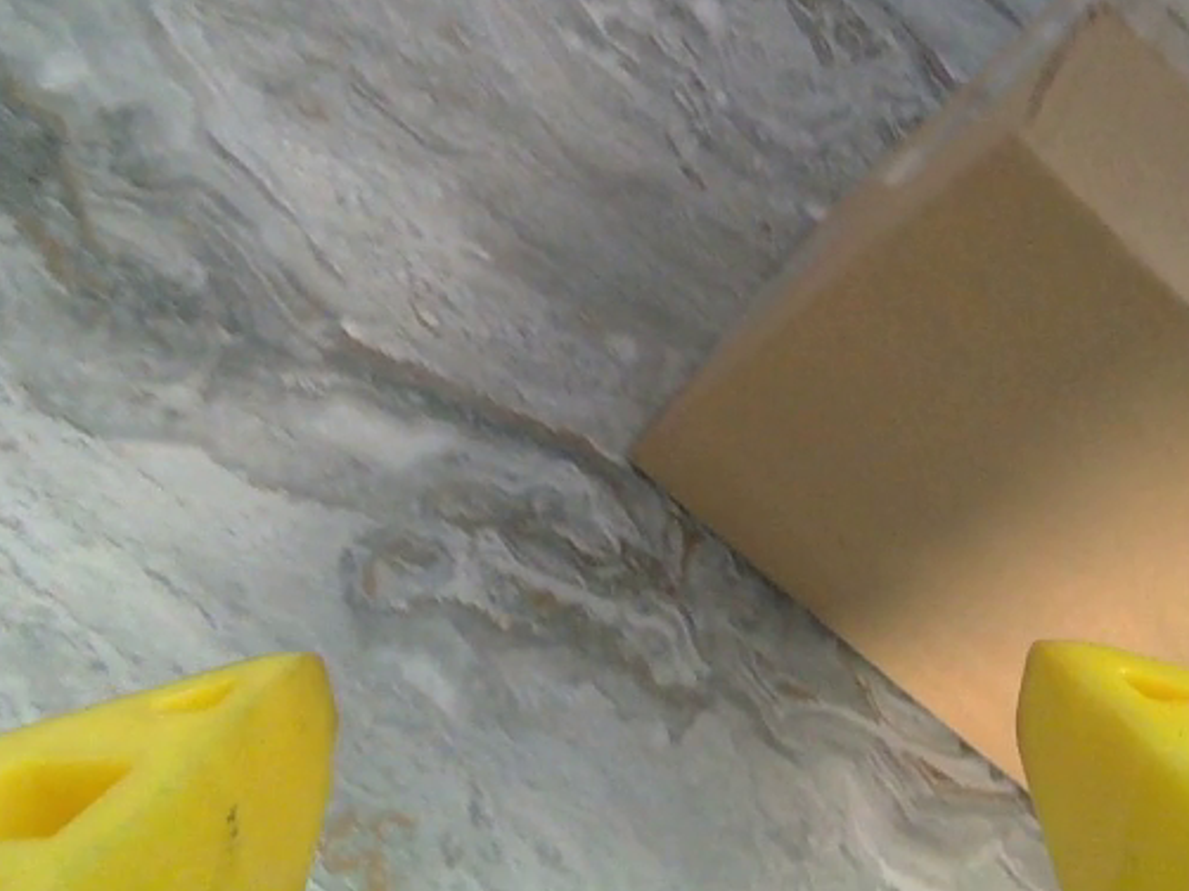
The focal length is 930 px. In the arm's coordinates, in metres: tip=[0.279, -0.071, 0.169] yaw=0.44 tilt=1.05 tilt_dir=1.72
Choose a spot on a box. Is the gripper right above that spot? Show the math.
Box: at (1069, 382)
Where the gripper would land: (371, 809)
Offset right in the picture ≈ 0.091 m
Offset up in the picture ≈ 0.066 m
Picture right, in the arm's axes = (cos(yaw), sin(yaw)) = (cos(0.44), sin(0.44)) = (0.905, 0.426)
Picture up, in the arm's axes = (-sin(yaw), cos(yaw)) = (-0.426, 0.905)
Move = offset right · picture right + offset up · picture up = 0.091 · (0.905, 0.426) + 0.066 · (-0.426, 0.905) = (0.054, 0.098) m
Target = tip + move = (0.279, -0.071) + (0.054, 0.098) = (0.333, 0.027) m
Distance to move = √(0.054² + 0.098²) = 0.112 m
Lined up (within 0.02 m)? 0.112 ≥ 0.02, so no
